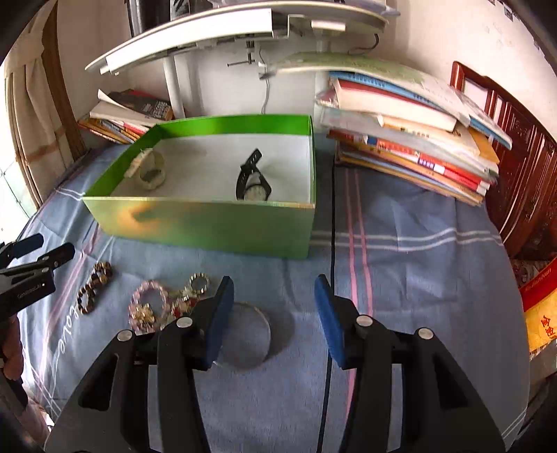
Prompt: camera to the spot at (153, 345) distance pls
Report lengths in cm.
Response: It's about 6.4 centimetres away.

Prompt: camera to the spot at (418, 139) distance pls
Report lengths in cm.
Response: Depth: 23.4 centimetres.

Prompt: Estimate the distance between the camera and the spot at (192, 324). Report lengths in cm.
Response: That's 7.3 centimetres.

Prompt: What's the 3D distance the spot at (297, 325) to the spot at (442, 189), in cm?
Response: It's about 30.8 centimetres.

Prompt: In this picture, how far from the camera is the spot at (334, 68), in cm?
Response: Around 17.9 centimetres.

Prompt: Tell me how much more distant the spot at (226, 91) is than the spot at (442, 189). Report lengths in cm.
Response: Around 19.2 centimetres deeper.

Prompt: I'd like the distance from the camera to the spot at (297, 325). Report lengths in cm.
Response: The camera is 16.9 centimetres from the spot at (297, 325).

